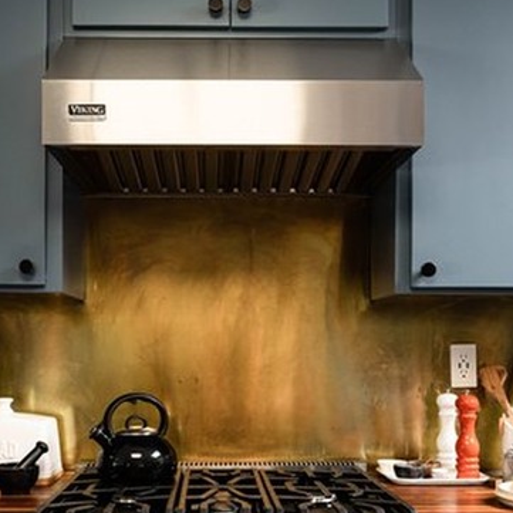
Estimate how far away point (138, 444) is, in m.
1.737
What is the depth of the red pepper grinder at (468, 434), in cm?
193.0
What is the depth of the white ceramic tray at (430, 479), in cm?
183.5
